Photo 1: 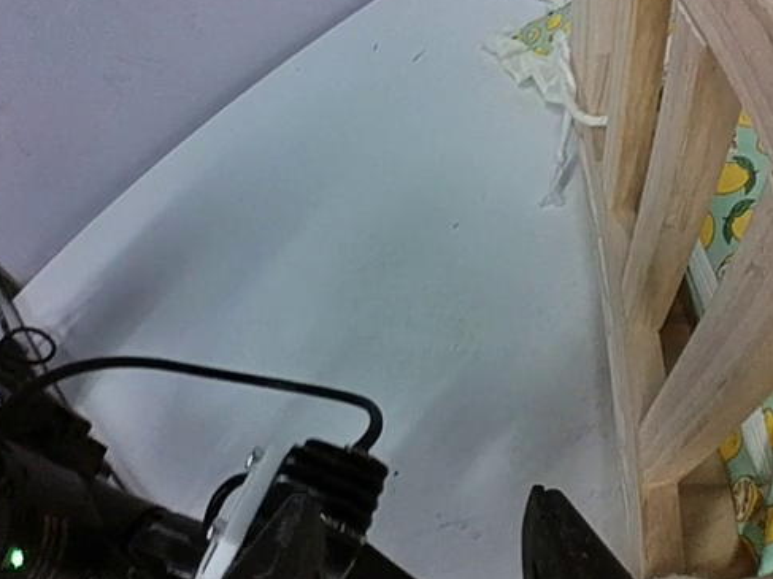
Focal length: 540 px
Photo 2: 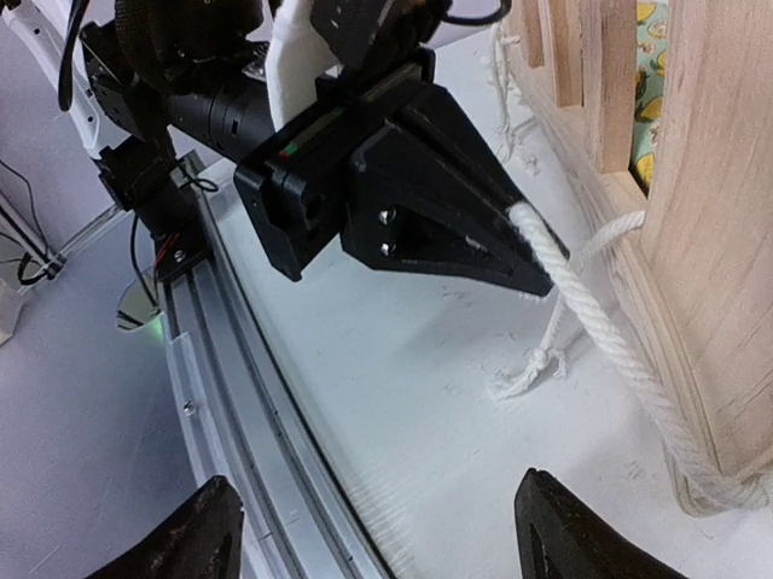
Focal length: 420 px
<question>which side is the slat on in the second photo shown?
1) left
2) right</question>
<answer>2)</answer>
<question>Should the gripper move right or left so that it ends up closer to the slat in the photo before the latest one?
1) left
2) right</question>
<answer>2)</answer>
